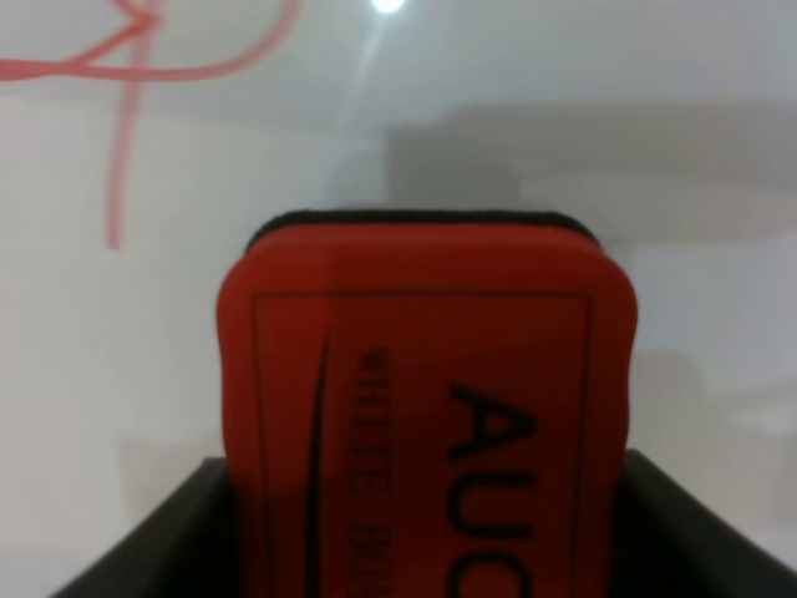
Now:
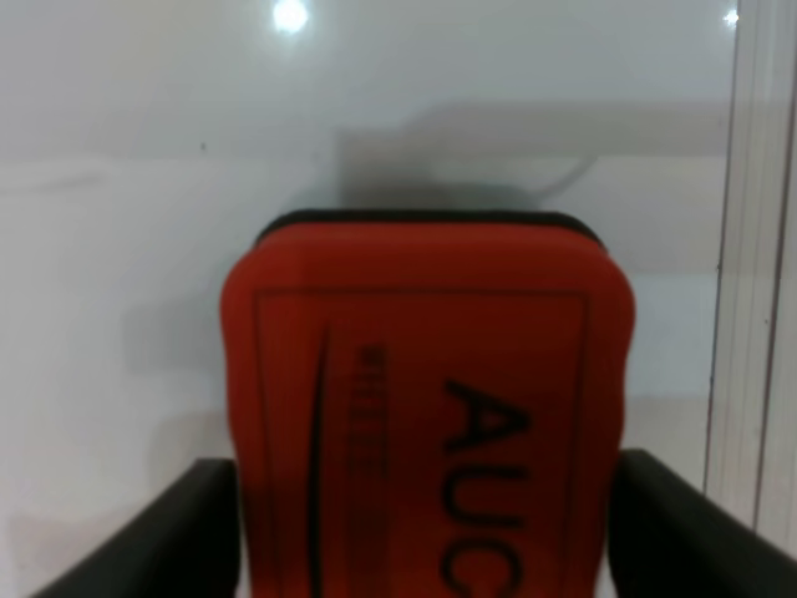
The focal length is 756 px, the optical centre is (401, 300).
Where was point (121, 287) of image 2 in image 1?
hidden
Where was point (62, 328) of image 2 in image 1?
hidden
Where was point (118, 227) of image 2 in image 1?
hidden
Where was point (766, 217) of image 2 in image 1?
out of view
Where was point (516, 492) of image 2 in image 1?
moved
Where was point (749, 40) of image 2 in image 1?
out of view
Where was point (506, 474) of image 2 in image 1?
moved
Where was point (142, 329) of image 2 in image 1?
hidden
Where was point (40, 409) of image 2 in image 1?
hidden
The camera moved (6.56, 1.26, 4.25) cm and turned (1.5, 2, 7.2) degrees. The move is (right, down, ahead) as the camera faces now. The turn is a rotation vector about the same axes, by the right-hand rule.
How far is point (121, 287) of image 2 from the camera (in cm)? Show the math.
Match in image 1: hidden, so can't triangulate
Depth ≈ 13.9 cm
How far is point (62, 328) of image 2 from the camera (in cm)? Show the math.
Match in image 1: hidden, so can't triangulate
Depth ≈ 14.1 cm
